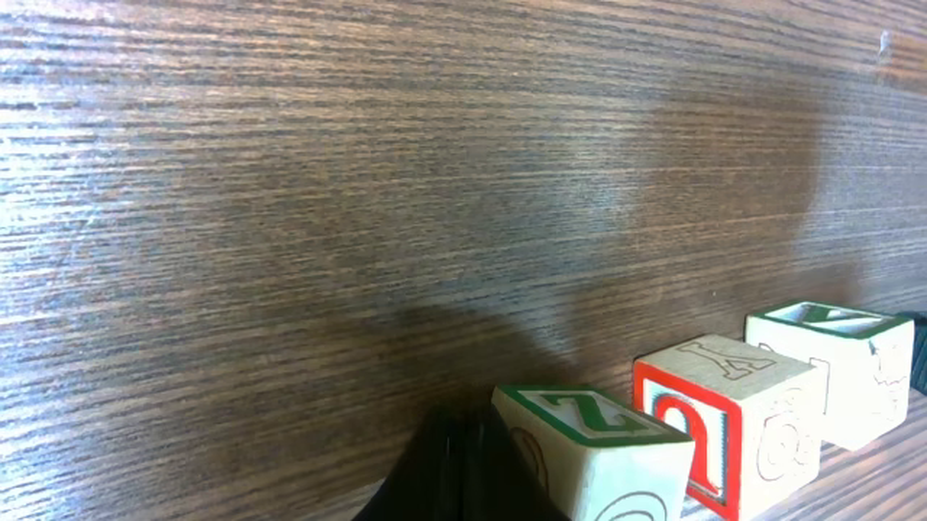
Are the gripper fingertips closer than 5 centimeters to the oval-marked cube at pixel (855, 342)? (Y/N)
N
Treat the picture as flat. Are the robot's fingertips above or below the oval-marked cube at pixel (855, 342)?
below
